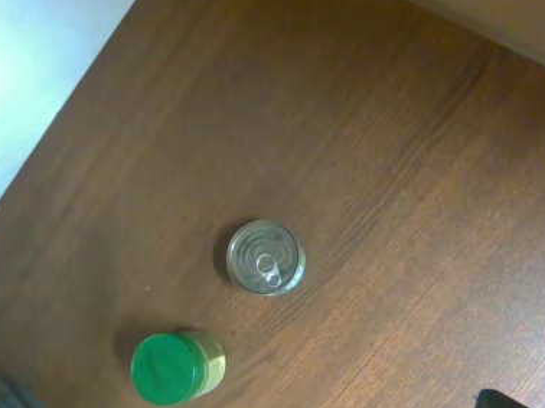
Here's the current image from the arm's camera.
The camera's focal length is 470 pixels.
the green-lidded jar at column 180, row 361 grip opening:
6 cm
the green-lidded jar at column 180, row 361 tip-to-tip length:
9 cm
